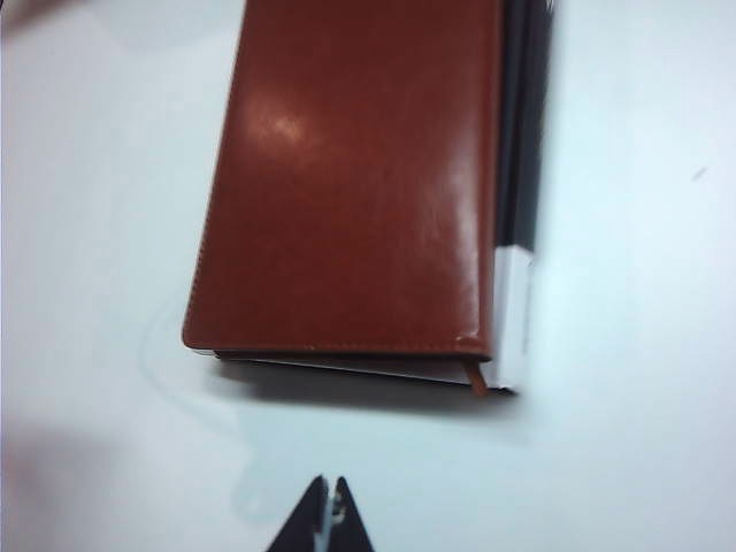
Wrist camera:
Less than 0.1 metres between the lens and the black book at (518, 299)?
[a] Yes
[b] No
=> [b] No
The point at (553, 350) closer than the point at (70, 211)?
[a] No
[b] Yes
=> [b] Yes
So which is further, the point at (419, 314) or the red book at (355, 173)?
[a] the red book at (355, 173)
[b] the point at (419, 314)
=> [a] the red book at (355, 173)
